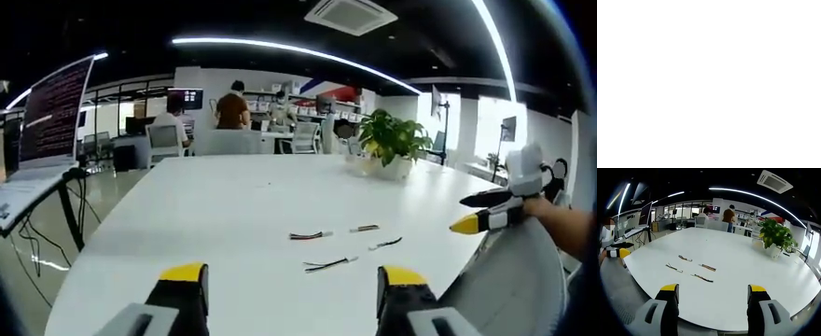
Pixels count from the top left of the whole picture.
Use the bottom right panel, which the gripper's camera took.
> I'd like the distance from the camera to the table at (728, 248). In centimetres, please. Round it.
54
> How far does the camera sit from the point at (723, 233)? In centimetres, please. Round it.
103
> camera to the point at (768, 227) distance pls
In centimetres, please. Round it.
44
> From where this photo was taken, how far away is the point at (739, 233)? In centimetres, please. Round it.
286
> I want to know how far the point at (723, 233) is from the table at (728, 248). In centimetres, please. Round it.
55
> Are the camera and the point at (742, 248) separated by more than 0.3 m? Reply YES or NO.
YES
